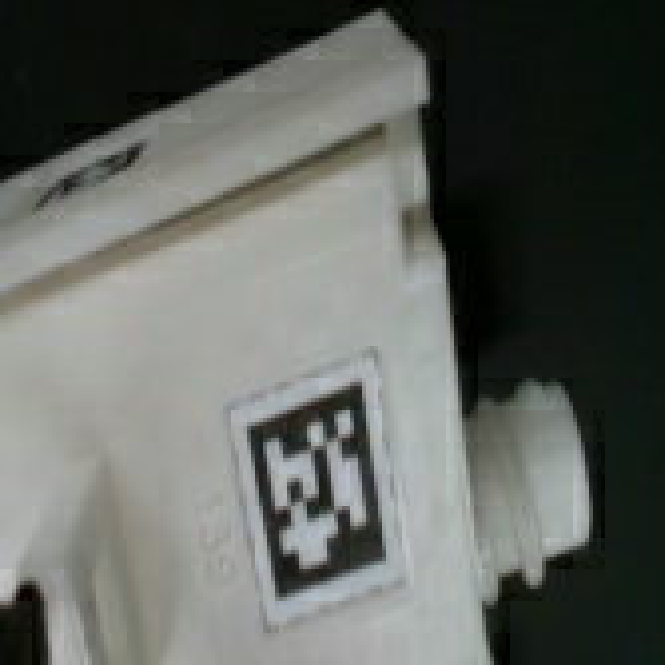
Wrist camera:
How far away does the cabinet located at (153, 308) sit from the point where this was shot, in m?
0.100 m.
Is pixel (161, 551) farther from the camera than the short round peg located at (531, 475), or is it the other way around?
The short round peg located at (531, 475).
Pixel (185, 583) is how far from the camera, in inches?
4.3 in.
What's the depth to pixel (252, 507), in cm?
10.8 cm.
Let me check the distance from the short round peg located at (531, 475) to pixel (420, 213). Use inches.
1.8 in.
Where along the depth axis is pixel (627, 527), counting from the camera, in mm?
176 mm.
